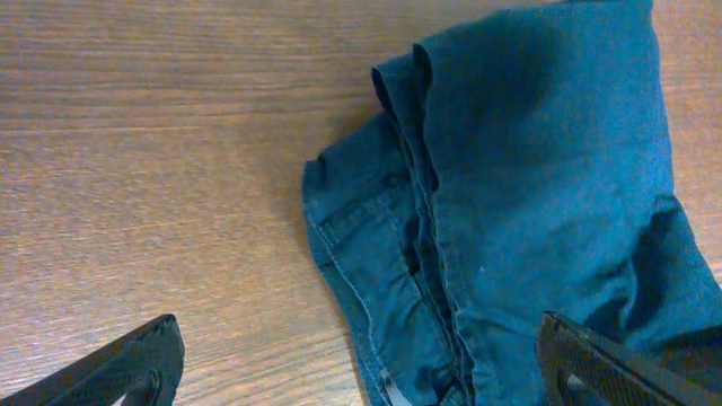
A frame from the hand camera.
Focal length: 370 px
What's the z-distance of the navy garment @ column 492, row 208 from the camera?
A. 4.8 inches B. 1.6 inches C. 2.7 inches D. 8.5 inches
D. 8.5 inches
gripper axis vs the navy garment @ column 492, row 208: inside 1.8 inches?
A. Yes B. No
B. No
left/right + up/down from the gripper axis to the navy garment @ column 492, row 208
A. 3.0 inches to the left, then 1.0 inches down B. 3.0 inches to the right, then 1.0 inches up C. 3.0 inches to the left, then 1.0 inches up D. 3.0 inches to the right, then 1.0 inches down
D. 3.0 inches to the right, then 1.0 inches down
